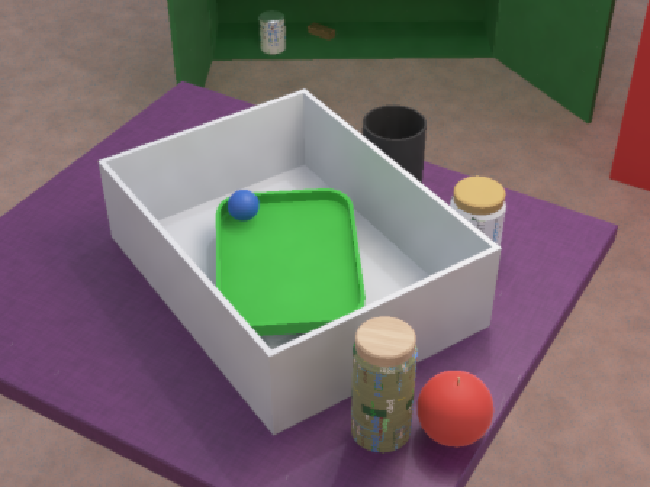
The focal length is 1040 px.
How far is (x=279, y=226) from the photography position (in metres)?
1.322

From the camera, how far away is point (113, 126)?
2862mm

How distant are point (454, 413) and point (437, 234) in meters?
0.271

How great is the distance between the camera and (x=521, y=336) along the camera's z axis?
47.84 inches

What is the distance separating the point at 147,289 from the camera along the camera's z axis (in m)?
1.281

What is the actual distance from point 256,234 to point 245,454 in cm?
32.7

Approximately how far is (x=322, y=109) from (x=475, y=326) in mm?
363

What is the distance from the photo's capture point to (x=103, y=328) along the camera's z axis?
1228 millimetres

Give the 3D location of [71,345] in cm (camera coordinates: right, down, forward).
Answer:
(-29.3, 11.8, 120.6)

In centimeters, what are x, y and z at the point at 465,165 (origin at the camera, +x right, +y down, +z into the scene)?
(36.4, -20.1, 271.9)

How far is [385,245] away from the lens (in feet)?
4.395

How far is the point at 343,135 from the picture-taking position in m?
1.353

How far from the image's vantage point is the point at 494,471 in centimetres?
195.5

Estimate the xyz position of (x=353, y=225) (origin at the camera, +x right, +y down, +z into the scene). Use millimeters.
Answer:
(35, -22, 1299)

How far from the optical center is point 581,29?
276.7 centimetres

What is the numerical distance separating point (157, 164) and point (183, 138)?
47 mm
